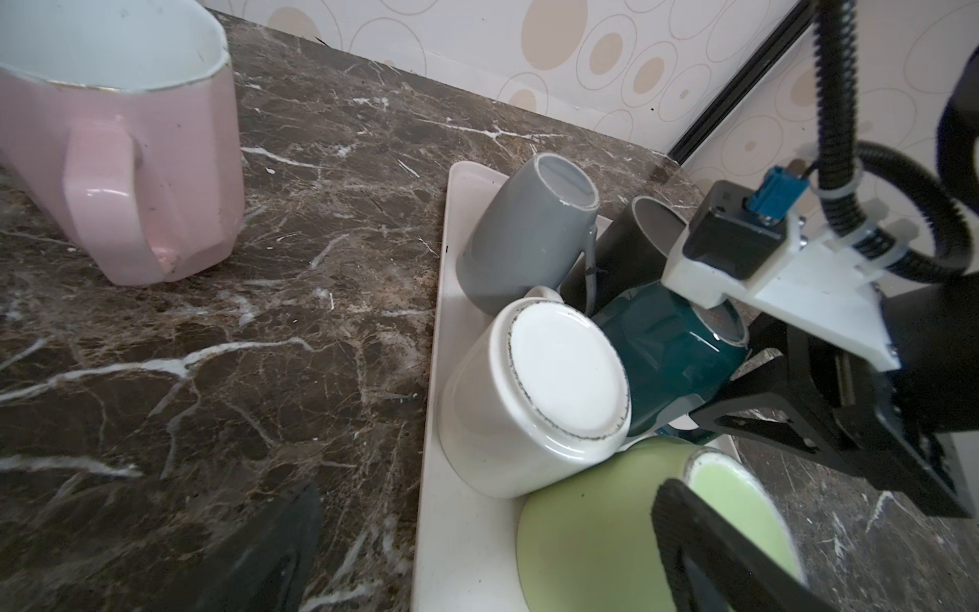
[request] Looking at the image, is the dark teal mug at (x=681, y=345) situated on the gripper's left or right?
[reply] Right.
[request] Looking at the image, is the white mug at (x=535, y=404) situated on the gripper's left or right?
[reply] Right.
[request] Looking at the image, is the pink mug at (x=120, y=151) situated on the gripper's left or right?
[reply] Left.
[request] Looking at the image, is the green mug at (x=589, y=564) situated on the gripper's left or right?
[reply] Right.
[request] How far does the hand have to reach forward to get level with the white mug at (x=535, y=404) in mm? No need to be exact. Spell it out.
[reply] Fifty-one millimetres.
